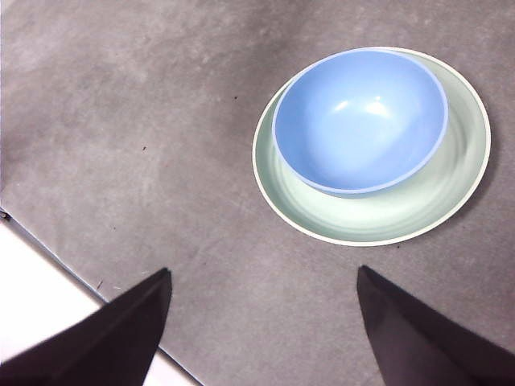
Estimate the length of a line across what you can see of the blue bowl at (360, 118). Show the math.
Actual size ≈ 13.8 cm
Edges: (276, 149), (444, 93)
Apparent size = √((444 − 276)² + (149 − 93)²) = 177 px
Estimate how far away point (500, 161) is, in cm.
30.5
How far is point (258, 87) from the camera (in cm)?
41.3
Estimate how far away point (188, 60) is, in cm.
46.5
